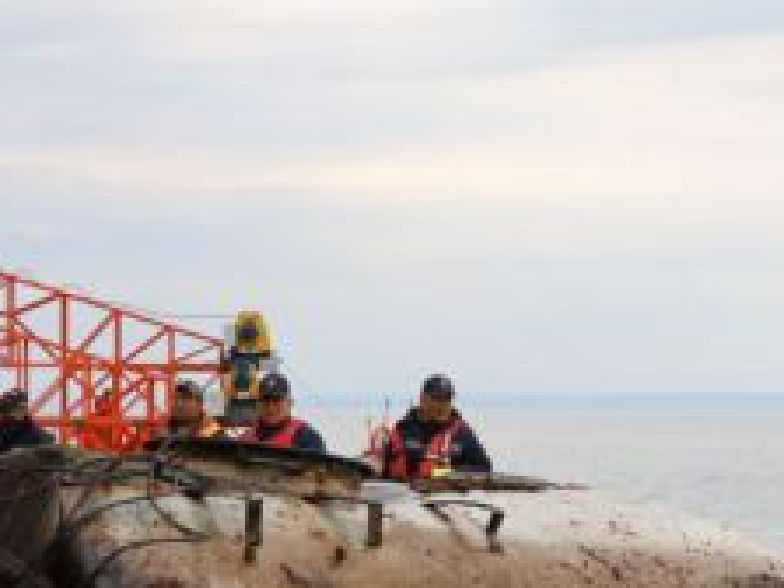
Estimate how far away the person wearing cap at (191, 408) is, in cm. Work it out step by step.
Endpoints: (160, 430), (223, 430)
Real size ≈ 31.4 cm
Size in the image = 223 − 160 = 63 px
Focal length ≈ 2290 px
Distance = focal length × real size ÷ size in the image = 2290 × 31.4 ÷ 63 = 1141.4 cm
